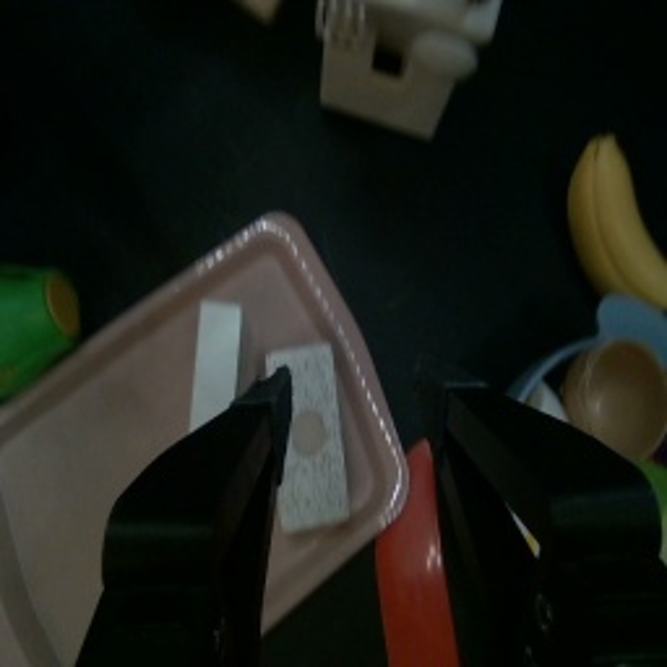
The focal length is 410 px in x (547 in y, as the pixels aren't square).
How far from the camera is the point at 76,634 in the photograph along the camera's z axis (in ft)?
0.782

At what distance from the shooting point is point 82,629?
0.239m

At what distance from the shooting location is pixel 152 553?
57 mm

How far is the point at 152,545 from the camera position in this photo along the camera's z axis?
57mm

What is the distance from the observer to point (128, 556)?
0.057 m

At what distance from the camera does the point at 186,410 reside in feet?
0.840

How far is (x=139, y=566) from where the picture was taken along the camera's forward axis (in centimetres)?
5.7

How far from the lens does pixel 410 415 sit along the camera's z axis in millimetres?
264

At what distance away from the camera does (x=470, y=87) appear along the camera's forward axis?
0.300 meters
